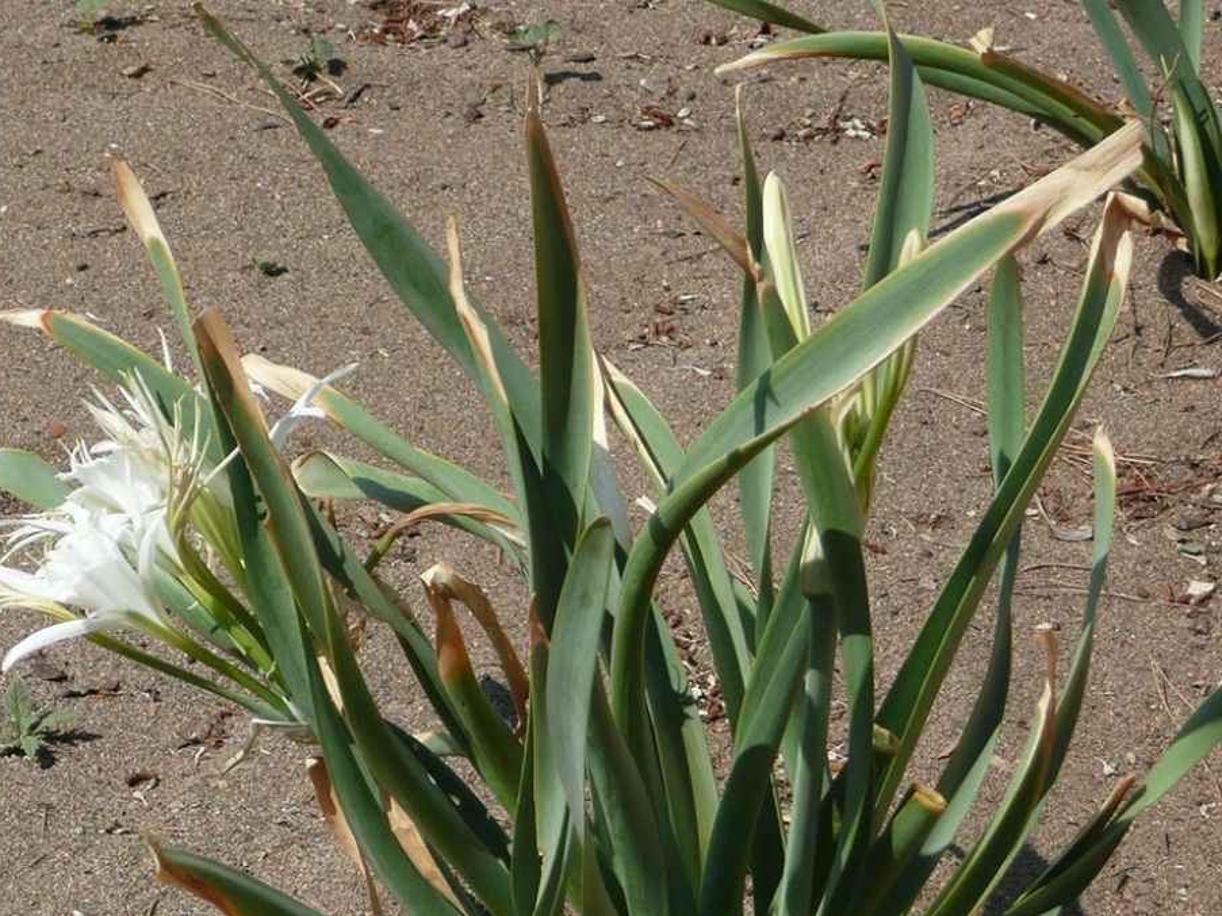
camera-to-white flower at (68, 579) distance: 101.0 cm.
